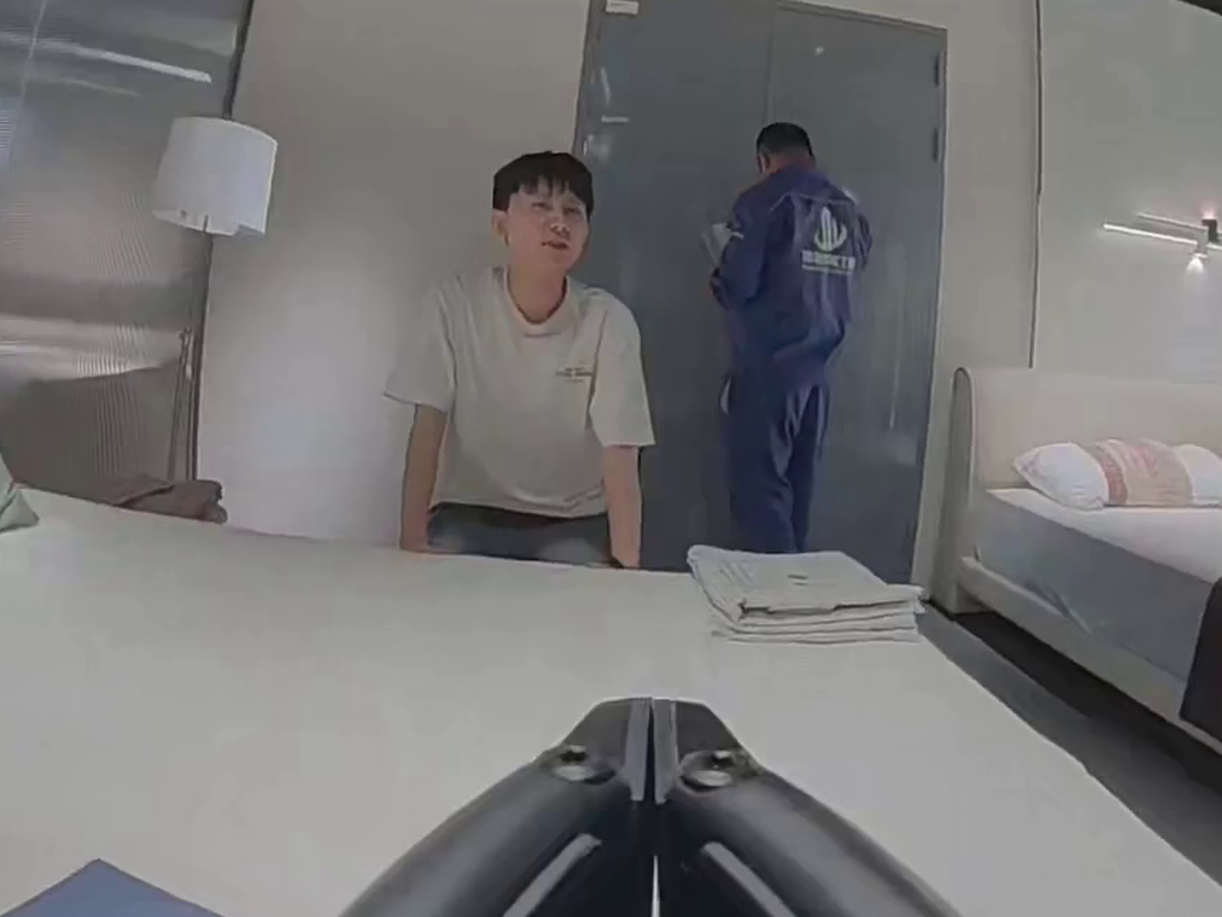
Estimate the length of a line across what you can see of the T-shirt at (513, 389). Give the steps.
Real size ≈ 48.9 cm
Edges: (391, 375), (646, 405)
Size in the image = √((646 - 391)² + (405 - 375)²) = 257 px
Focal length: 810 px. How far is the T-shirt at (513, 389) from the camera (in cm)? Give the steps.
Depth = focal length · real size / size in the image = 810 · 48.9 / 257 = 154.1 cm
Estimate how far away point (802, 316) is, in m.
2.243
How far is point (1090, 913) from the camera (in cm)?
43.0
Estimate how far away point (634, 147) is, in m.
2.895
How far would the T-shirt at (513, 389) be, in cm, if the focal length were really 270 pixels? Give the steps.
Depth = focal length · real size / size in the image = 270 · 48.9 / 257 = 51.4 cm
